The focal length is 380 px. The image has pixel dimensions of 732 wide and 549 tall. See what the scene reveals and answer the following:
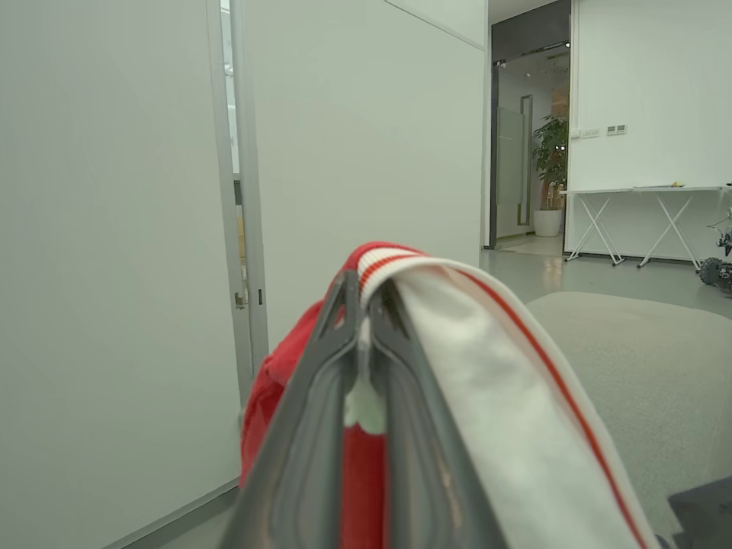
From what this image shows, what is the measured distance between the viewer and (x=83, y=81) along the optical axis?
55.3cm

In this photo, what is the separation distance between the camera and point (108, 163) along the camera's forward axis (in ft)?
1.95

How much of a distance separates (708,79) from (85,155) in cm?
405.5

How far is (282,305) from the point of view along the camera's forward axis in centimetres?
87.5

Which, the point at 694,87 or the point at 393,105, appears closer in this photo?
the point at 393,105

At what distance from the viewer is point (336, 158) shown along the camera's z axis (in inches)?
36.70

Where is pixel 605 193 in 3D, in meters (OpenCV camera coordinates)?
(2.272, -0.775, 3.583)

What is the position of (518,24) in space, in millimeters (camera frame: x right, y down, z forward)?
(1639, -2692, 3939)

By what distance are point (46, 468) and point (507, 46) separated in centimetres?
496.8

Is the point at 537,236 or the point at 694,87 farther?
the point at 537,236

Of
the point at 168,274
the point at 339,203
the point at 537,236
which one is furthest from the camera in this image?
the point at 537,236

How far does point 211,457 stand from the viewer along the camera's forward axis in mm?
795

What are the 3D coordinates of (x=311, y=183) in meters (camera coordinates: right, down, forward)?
(-0.131, -0.219, 0.888)

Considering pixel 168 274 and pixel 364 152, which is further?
pixel 364 152

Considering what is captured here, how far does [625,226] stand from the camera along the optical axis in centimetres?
352.8

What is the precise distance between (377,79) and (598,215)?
347.5 cm

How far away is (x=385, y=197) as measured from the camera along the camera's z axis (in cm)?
107.0

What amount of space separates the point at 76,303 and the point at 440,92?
1.13 metres

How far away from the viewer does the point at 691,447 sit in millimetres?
501

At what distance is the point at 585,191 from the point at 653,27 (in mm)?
1410

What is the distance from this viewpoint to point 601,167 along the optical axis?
3526 mm

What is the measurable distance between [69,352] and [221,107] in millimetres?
520

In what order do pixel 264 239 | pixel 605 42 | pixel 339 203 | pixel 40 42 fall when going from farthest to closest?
pixel 605 42, pixel 339 203, pixel 264 239, pixel 40 42
